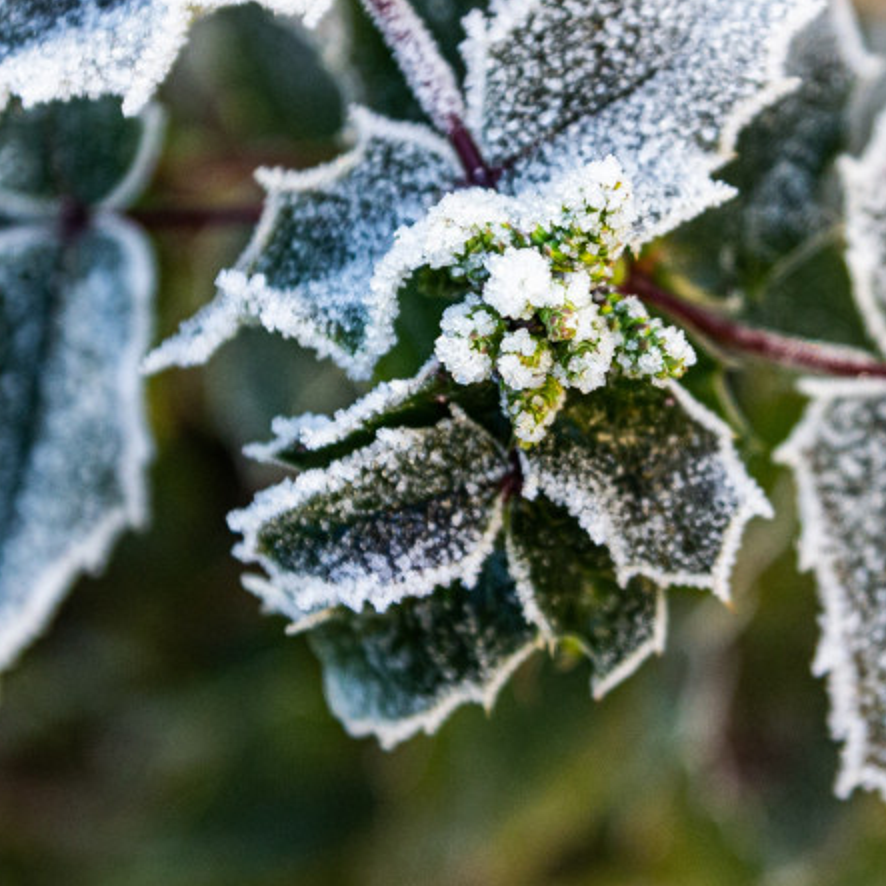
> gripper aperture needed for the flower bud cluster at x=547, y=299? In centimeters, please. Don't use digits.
two centimetres
